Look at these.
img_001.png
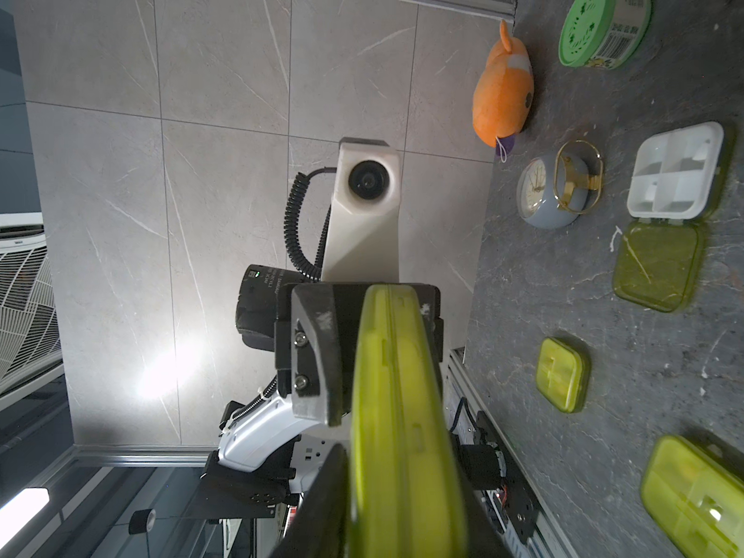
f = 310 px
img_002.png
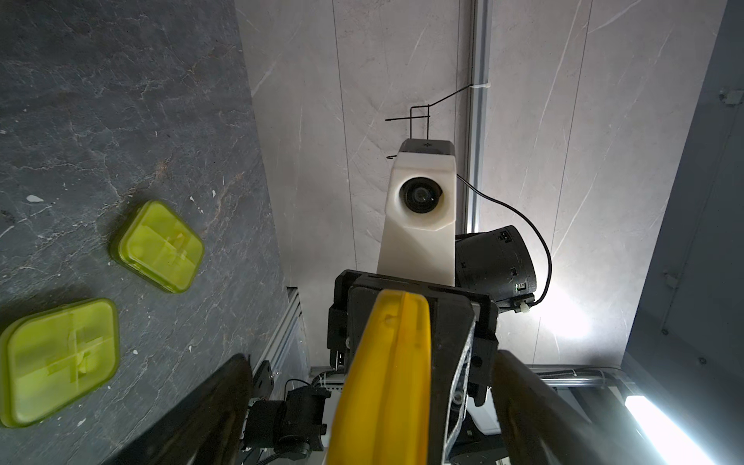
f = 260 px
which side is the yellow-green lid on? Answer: Left
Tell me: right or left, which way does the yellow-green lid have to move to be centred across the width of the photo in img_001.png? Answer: Left
